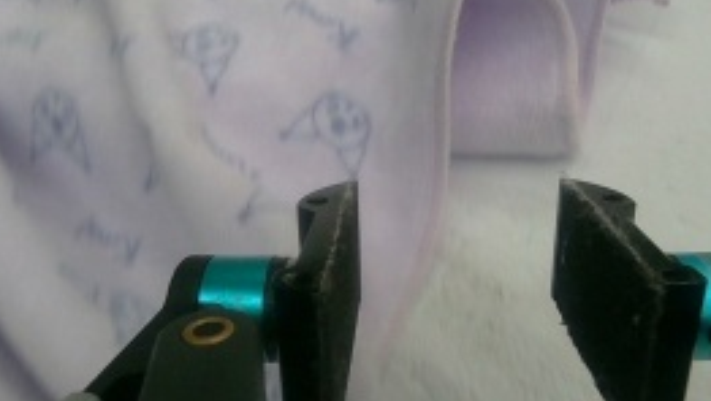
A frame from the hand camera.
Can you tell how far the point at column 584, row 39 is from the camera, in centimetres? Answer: 20
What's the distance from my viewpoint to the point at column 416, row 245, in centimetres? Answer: 18
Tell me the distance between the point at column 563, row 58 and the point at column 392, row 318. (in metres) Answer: 0.10
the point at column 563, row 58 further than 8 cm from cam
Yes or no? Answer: Yes
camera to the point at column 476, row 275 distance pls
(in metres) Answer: 0.17
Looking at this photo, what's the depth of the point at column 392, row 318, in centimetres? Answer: 17
